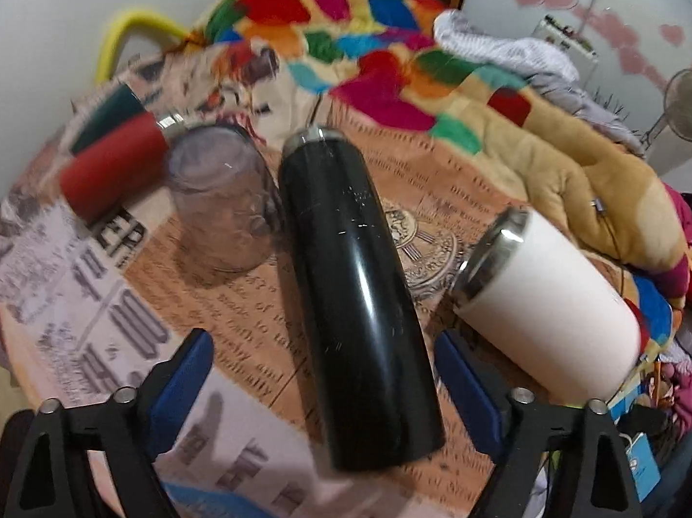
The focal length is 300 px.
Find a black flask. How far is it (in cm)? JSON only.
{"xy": [380, 415], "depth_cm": 11.6}
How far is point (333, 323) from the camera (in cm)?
13.8
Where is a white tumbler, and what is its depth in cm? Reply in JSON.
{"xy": [526, 288], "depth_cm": 12.8}
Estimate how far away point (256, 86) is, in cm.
37.9
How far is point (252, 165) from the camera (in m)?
0.15
